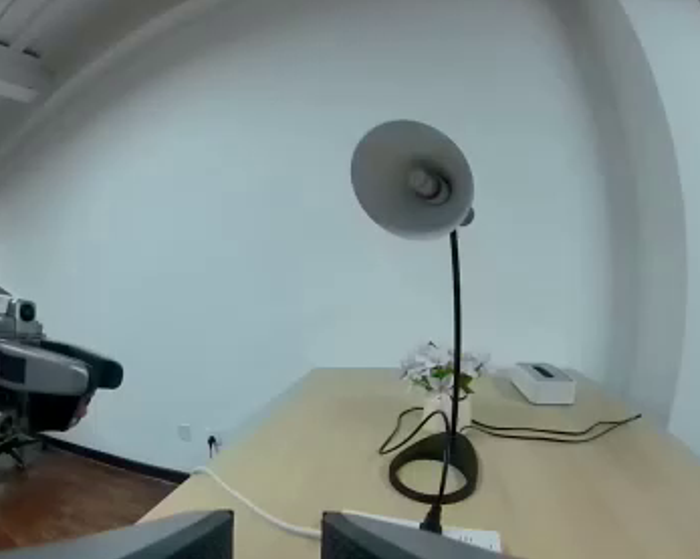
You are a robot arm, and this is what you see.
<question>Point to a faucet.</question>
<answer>This photo doesn't show any faucet.</answer>
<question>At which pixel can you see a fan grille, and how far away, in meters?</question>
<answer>I can't answer that: there isn't a fan grille in the photo.</answer>
<question>Where in the image can you see a lamp?</question>
<answer>(412, 178)</answer>
